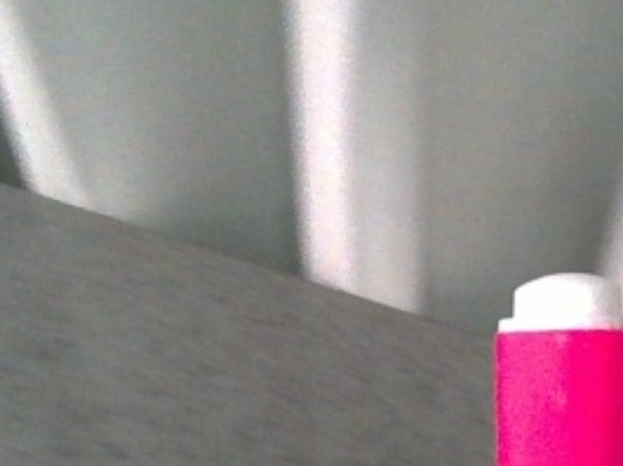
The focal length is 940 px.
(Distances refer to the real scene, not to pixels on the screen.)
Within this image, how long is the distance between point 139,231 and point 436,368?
0.507 feet

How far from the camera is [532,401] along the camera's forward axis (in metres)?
0.085

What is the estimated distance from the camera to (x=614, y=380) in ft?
0.278

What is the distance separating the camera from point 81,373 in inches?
14.97

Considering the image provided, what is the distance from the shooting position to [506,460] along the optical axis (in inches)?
3.44

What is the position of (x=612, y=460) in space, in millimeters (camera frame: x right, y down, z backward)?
(28, 21, -83)

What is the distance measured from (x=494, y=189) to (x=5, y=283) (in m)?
0.213

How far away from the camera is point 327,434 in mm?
352

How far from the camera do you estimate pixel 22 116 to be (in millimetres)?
446

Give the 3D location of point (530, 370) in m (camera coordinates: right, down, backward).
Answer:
(0.021, 0.013, -0.086)

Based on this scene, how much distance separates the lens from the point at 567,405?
0.275 ft

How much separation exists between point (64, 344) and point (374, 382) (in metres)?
0.125

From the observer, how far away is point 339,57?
356 mm

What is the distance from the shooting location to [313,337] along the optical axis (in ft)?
1.286

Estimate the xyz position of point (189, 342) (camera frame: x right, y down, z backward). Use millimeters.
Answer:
(-49, 45, -391)

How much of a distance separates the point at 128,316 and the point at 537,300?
0.331m

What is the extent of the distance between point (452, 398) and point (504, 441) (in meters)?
0.282
